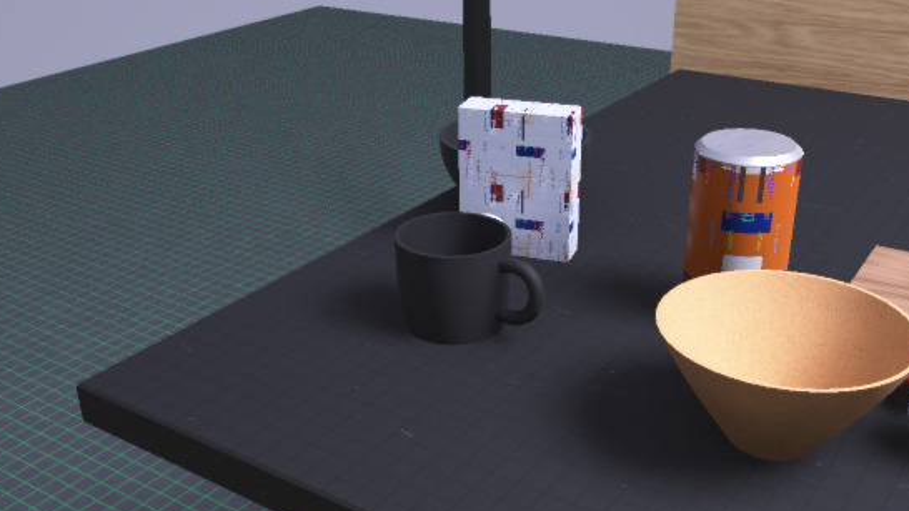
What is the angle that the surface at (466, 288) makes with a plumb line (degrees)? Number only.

2

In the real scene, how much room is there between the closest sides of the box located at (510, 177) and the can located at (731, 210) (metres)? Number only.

0.100

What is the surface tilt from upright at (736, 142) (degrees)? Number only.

90

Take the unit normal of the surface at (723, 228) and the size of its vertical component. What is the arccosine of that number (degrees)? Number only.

90

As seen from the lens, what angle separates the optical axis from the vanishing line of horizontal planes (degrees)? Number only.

24

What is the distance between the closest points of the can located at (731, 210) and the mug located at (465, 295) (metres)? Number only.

0.103

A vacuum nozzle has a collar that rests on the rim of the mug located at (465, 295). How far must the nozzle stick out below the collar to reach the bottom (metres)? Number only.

0.056

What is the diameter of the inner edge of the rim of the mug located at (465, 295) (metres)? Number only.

0.071

